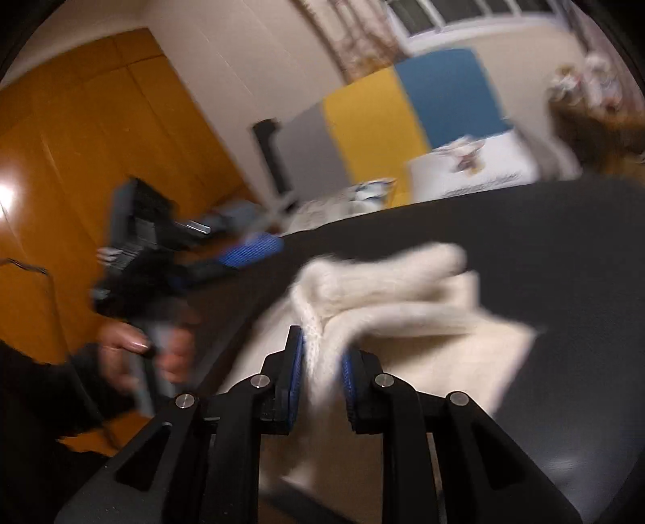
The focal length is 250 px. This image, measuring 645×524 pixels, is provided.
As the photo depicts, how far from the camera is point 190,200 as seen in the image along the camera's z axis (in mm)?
1384

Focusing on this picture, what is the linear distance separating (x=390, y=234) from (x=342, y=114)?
82.7cm

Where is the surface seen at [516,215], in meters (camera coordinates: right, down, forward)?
(0.326, -0.088, 0.303)

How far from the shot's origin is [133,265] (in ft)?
0.510

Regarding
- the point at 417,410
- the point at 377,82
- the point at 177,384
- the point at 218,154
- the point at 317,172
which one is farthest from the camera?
the point at 218,154

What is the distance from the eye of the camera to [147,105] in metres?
1.075

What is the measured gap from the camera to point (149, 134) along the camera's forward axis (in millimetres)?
1126

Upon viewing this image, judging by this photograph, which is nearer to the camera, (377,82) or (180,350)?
(180,350)

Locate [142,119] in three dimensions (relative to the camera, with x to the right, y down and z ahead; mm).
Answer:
(-1117, -958, 1065)

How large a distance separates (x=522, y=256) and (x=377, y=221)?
331 mm

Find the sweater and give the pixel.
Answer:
(387,306)

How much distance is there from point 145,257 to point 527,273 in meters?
0.397

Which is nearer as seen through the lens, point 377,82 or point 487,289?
point 487,289

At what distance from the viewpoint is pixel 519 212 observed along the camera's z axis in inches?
11.96

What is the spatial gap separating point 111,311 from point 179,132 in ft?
5.485

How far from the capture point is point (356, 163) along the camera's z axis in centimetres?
108.5

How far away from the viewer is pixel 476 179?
64.2cm

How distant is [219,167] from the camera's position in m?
1.569
